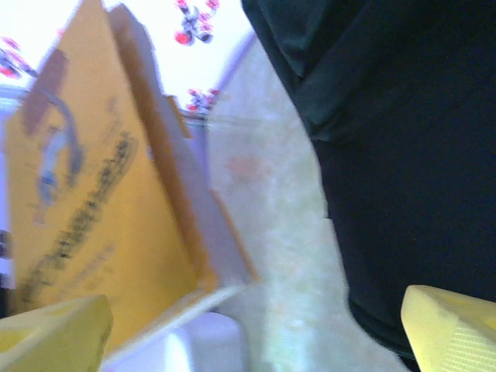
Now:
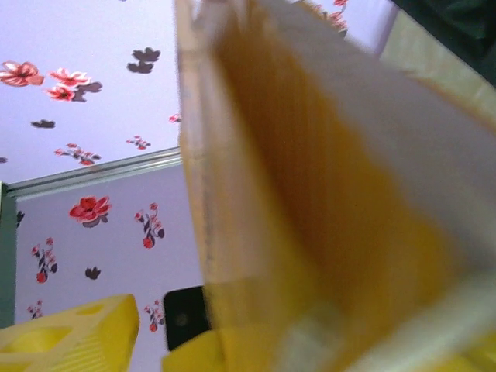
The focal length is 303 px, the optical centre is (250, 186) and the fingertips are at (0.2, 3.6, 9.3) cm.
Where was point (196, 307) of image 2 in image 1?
out of view
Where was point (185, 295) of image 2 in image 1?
out of view
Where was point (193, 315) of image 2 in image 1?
out of view
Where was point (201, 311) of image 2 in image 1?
out of view
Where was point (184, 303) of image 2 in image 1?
out of view
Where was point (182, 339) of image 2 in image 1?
out of view
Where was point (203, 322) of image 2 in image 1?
out of view
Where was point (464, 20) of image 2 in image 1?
[293, 57]
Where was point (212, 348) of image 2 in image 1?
out of view
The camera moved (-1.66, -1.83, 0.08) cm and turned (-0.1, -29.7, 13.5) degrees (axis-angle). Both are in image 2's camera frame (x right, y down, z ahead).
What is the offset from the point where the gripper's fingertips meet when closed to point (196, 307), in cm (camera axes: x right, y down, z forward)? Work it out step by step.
In image 1: out of view, so can't triangulate
Depth: about 21.0 cm
Right of the camera = (x - centre x) * depth / focal length = (196 - 250) * 21.0 / 303 = -3.7 cm
Down from the camera = (y - centre y) * depth / focal length = (307 - 186) * 21.0 / 303 = 8.4 cm
Offset = (right, down, depth) - fingertips = (-3.7, 8.4, 21.0) - (0.2, 3.6, 9.3) = (-3.9, 4.8, 11.7) cm
Between the fingers? no
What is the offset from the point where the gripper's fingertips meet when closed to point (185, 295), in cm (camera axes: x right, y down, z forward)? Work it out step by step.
In image 1: out of view, so can't triangulate
Depth: about 21.4 cm
Right of the camera = (x - centre x) * depth / focal length = (185 - 250) * 21.4 / 303 = -4.6 cm
Down from the camera = (y - centre y) * depth / focal length = (295 - 186) * 21.4 / 303 = 7.7 cm
Offset = (right, down, depth) - fingertips = (-4.6, 7.7, 21.4) - (0.2, 3.6, 9.3) = (-4.8, 4.1, 12.1) cm
Between the fingers? no
